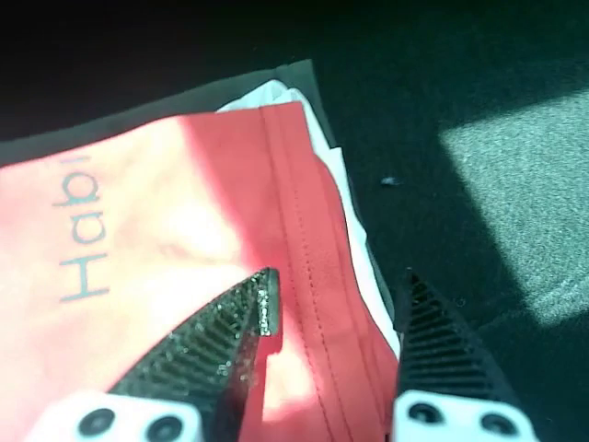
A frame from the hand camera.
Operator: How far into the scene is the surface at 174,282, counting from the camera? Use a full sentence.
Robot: From where the picture was taken, the surface at 174,282 is about 15.1 cm away.
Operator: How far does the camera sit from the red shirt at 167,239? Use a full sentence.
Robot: The distance from the camera to the red shirt at 167,239 is 15.6 cm.
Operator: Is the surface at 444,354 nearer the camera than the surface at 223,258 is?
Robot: yes
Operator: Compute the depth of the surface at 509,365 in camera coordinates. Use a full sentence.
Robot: The distance from the camera to the surface at 509,365 is 22.9 cm.
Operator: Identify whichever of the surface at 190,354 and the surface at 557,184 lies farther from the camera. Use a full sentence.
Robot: Ranking the surface at 190,354 and the surface at 557,184 by depth, the farther comes out as the surface at 557,184.
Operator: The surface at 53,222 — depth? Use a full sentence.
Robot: From where the picture was taken, the surface at 53,222 is about 15.4 cm away.
